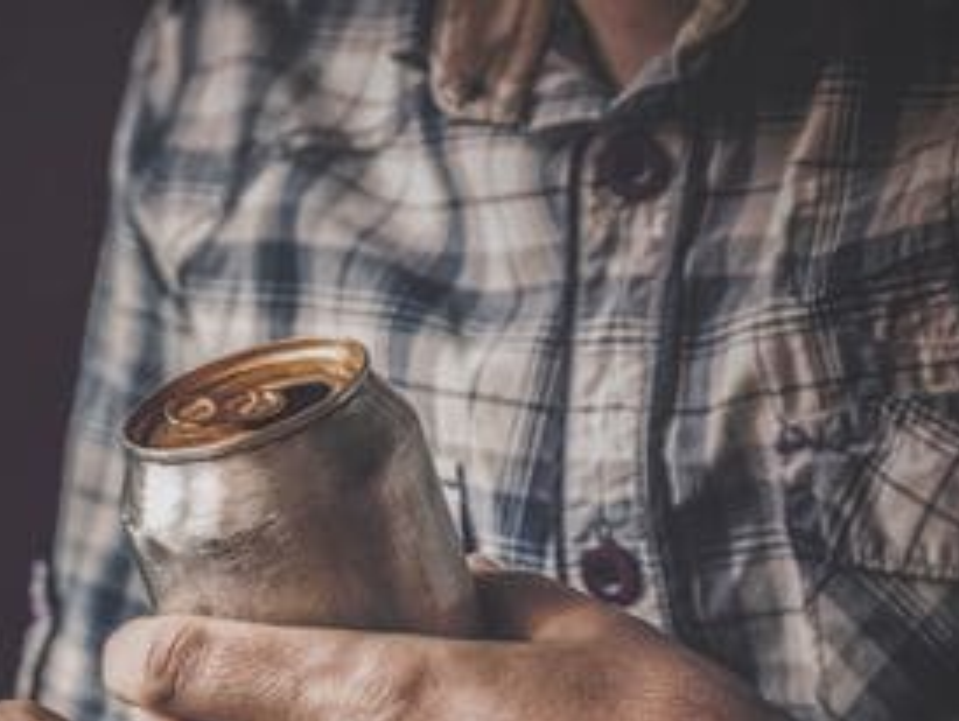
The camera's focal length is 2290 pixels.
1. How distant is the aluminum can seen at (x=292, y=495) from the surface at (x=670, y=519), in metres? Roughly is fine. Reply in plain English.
As the crow flies, the surface at (x=670, y=519) to the aluminum can seen at (x=292, y=495) is 0.24 m.
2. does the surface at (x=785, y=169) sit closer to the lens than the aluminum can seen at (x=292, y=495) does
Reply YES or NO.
NO
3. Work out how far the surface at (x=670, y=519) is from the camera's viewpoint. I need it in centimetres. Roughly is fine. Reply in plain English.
The distance from the camera to the surface at (x=670, y=519) is 65 cm.
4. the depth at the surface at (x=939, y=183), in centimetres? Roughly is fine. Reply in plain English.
In camera coordinates, the surface at (x=939, y=183) has a depth of 63 cm.
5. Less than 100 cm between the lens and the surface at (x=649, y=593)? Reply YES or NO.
YES
